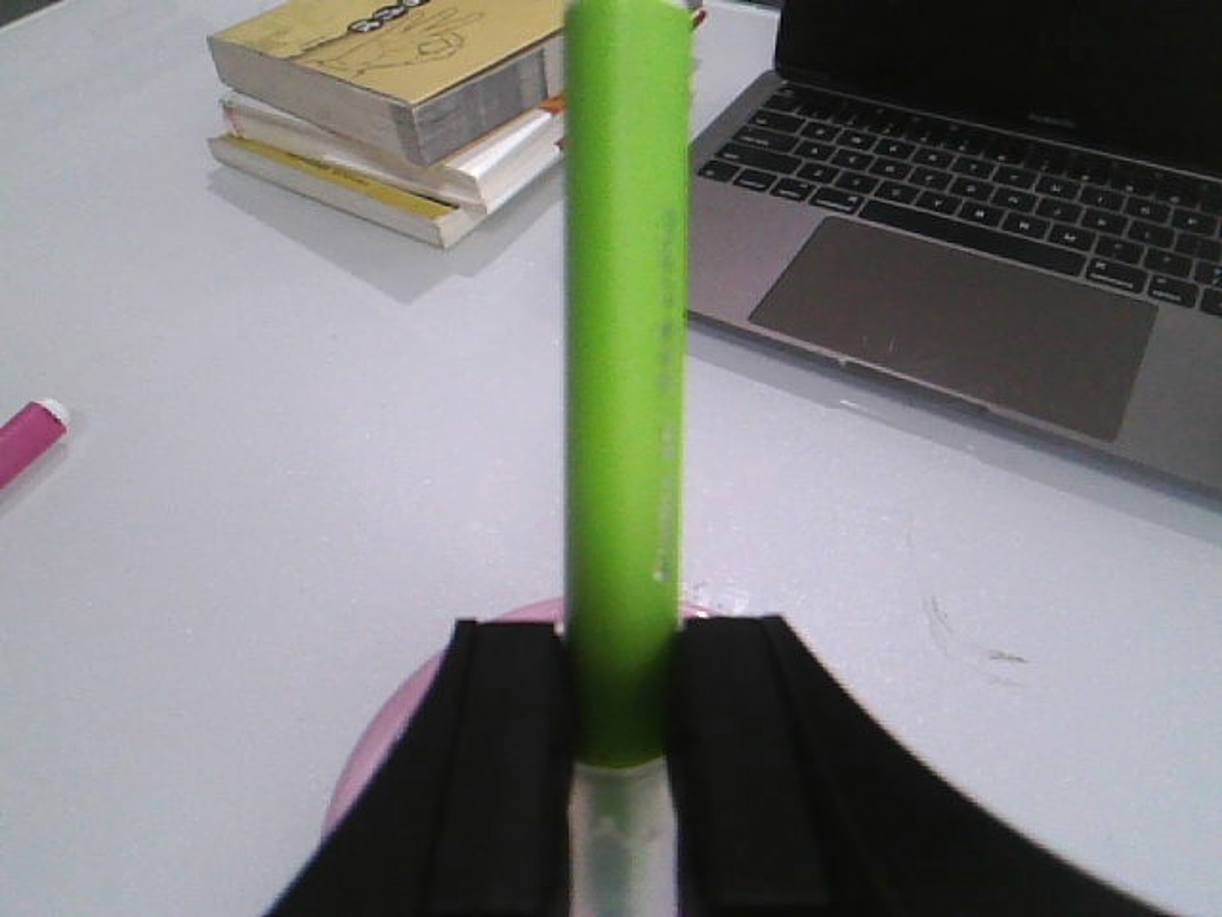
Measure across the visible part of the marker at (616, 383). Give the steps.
Physical size ≈ 1.2 cm
Edge pixels: (568, 383), (680, 383)
Size in pixels = 680 − 568 = 112 px
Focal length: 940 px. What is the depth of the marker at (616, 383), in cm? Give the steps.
Distance from the camera = focal length × physical size ÷ size in pixels = 940 × 1.2 ÷ 112 = 10.1 cm
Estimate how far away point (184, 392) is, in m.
0.37
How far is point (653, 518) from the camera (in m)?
0.10
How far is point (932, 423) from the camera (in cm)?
34.4
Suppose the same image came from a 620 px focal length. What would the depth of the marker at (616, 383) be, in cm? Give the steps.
Distance from the camera = focal length × physical size ÷ size in pixels = 620 × 1.2 ÷ 112 = 6.6 cm
